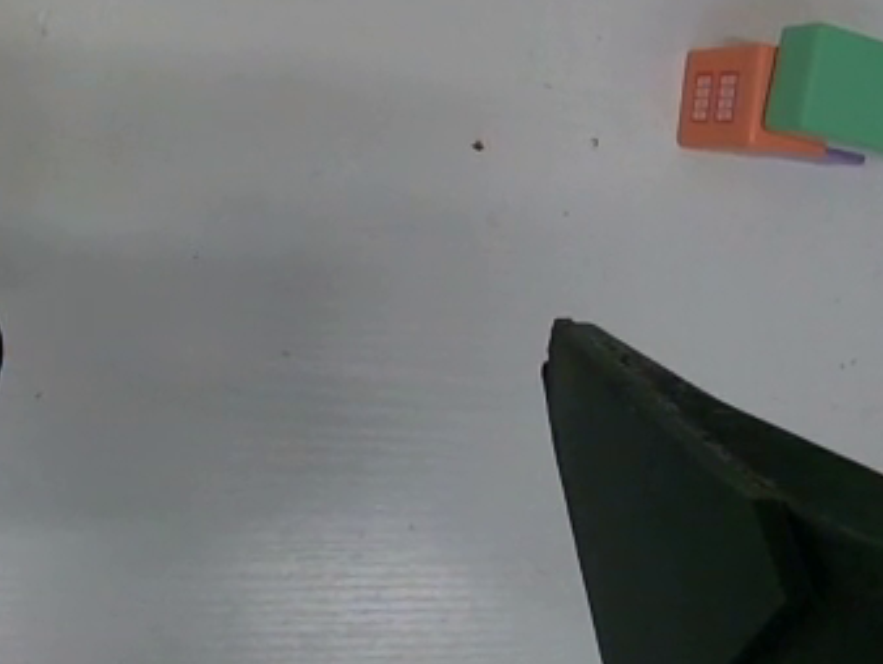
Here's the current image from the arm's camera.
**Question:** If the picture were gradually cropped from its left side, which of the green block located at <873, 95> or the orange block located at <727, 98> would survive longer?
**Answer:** the green block

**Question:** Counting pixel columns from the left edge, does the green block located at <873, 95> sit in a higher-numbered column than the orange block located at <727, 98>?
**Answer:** yes

